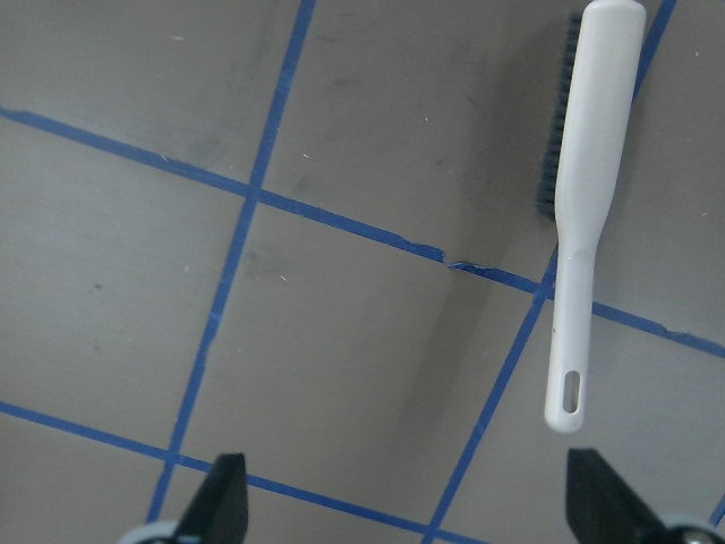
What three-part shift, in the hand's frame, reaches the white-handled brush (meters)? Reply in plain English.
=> 0.128 meters right, 0.105 meters up and 0.190 meters forward, relative to the hand.
